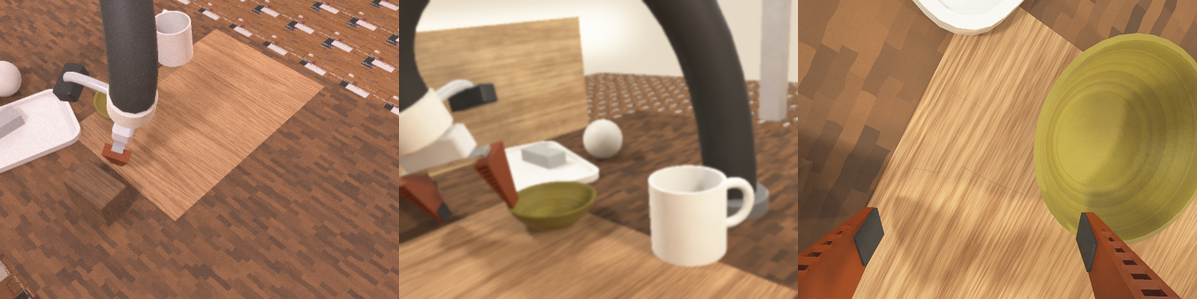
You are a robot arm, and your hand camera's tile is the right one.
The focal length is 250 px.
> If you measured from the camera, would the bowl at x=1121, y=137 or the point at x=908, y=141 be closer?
That's the point at x=908, y=141.
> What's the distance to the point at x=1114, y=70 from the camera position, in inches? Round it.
5 in.
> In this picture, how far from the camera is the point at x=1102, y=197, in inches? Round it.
That's 6 in.
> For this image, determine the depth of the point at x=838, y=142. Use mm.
126 mm or so.
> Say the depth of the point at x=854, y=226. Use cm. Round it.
It's about 10 cm away.
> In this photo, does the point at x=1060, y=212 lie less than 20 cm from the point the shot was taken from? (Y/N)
Y
